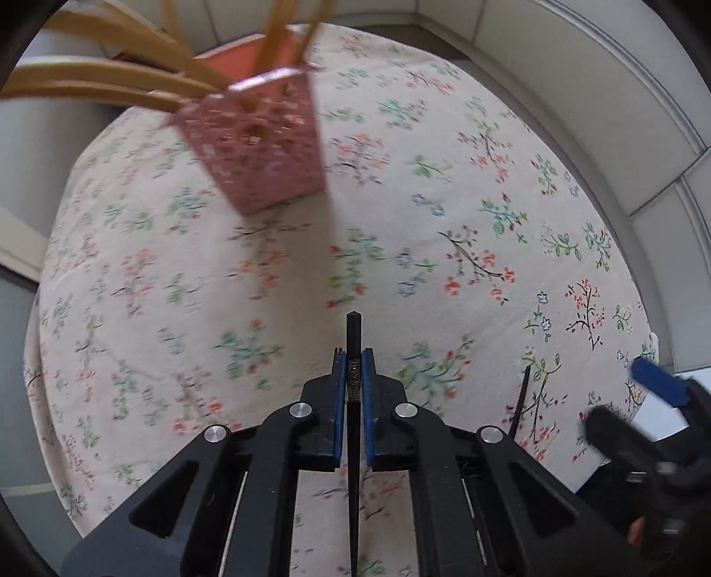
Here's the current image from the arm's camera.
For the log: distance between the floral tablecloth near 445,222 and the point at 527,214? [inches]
About 2.9 in
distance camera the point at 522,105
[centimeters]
About 58.1 cm
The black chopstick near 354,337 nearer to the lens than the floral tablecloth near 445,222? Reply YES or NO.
YES
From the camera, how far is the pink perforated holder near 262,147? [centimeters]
About 13.3 cm
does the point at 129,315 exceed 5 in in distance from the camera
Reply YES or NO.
YES
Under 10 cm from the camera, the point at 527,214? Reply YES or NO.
NO
